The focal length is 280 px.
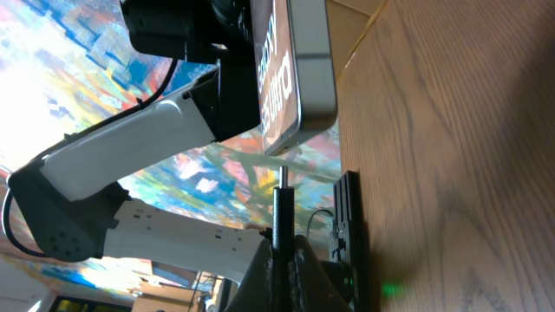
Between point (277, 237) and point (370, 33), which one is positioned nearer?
point (277, 237)

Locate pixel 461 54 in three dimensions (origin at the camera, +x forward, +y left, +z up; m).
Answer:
(0.357, -0.239, 0.129)

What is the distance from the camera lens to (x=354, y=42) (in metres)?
0.71

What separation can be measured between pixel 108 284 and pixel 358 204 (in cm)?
397.0

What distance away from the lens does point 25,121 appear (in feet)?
3.62

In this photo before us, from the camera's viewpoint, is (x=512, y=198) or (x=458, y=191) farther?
(x=458, y=191)

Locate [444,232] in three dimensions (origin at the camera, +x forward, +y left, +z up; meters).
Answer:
(0.309, -0.188, -0.087)

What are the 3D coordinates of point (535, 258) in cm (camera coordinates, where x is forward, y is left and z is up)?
(22.1, -20.6, -8.3)

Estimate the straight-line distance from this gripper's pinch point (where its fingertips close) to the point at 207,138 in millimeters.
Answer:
196

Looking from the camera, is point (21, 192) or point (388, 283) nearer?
point (21, 192)

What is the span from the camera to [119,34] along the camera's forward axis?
0.78 metres

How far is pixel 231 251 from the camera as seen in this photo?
0.36m

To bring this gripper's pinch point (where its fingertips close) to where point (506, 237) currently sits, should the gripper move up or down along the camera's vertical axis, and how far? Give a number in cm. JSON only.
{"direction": "down", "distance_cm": 3.8}

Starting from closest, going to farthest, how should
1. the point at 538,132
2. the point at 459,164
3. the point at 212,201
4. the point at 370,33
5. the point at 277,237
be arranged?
the point at 277,237, the point at 538,132, the point at 459,164, the point at 370,33, the point at 212,201

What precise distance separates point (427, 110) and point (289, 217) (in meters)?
0.38

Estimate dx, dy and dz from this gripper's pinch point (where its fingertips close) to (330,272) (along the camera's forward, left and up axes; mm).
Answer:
(318, -83, -139)

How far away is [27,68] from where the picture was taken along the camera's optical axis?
0.91 m

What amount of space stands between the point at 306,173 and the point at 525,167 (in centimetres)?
94.6

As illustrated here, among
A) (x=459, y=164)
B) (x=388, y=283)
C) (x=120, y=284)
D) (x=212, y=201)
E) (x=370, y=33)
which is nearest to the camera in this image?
(x=459, y=164)

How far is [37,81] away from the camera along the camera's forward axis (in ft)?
3.09

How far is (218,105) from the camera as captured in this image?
256mm

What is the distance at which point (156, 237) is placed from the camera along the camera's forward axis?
338mm

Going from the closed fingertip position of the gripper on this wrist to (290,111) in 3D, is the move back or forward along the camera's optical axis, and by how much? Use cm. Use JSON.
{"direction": "back", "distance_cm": 3.3}

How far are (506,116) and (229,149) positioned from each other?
950 millimetres

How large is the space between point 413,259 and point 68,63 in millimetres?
1064

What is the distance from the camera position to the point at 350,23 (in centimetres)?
68.1

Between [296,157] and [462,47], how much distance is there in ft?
2.59
